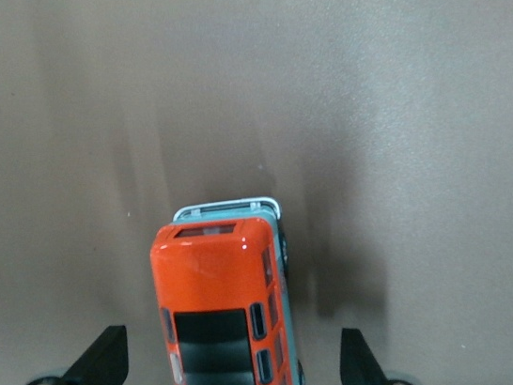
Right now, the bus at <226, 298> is 0.047 m from the gripper tips.
